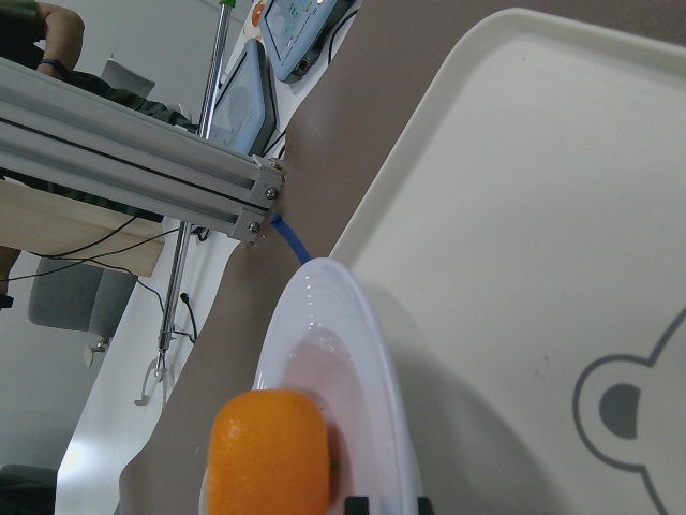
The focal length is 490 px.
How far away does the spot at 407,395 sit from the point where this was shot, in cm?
Roughly 23.8 centimeters
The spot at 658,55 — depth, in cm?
Roughly 17.7 centimeters
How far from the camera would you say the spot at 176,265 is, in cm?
Roughly 80.7 centimeters
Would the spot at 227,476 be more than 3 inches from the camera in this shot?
Yes
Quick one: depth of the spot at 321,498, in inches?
Roughly 7.1 inches
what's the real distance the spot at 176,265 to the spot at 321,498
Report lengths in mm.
Roughly 684 millimeters
